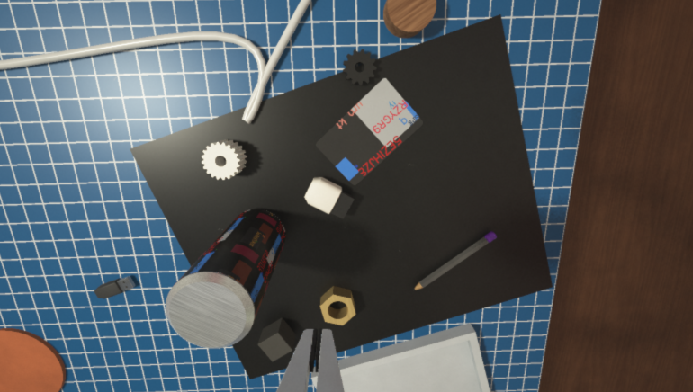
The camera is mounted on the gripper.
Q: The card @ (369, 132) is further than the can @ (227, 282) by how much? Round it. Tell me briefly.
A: About 4 inches.
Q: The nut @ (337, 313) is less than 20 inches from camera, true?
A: Yes
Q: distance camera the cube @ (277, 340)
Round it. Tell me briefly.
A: Around 13 inches.
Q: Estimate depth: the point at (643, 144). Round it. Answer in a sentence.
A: I'd estimate 42 inches.
